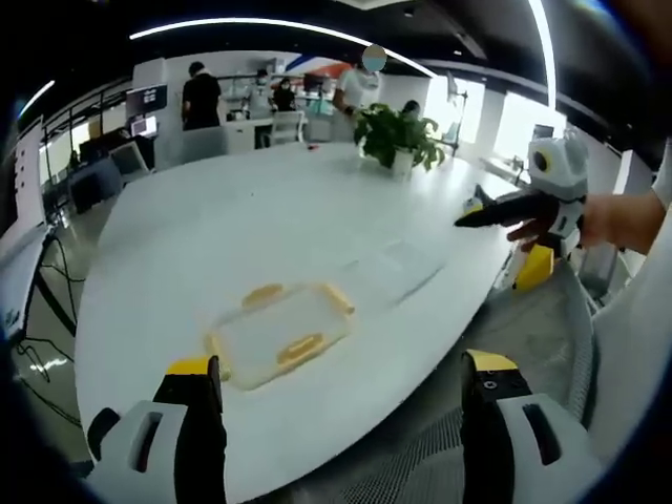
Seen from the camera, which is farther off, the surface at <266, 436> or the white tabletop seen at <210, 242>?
The white tabletop seen at <210, 242>.

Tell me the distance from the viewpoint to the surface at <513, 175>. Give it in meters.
Around 2.421 meters.

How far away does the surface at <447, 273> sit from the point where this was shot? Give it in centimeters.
Around 40.1 centimeters.

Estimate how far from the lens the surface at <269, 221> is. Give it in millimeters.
Around 476 millimeters.

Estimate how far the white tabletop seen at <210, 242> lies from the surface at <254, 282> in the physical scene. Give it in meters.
Around 0.161 meters.

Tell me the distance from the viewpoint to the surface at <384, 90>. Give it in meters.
Around 5.240 meters.

